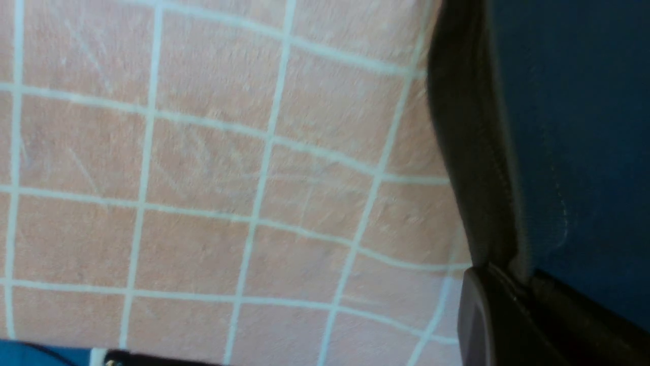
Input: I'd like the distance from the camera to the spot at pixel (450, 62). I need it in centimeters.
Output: 19.1 centimeters
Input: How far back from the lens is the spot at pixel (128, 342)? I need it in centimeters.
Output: 22.1 centimeters
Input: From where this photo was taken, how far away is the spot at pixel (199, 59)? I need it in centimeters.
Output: 18.0 centimeters
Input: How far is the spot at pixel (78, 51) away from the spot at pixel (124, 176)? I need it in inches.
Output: 2.0 inches
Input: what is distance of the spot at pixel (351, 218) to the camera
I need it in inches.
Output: 8.5 inches
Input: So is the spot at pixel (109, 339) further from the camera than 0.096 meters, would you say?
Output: Yes
